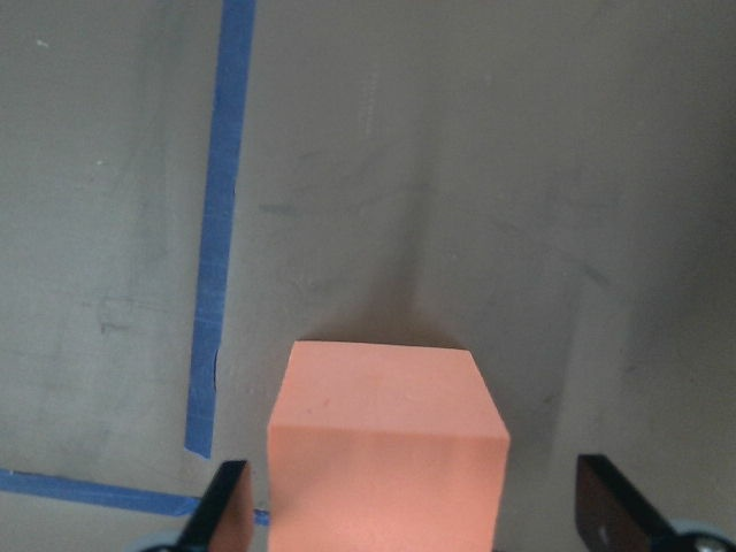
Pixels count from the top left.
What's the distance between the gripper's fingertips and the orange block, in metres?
About 0.033 m.
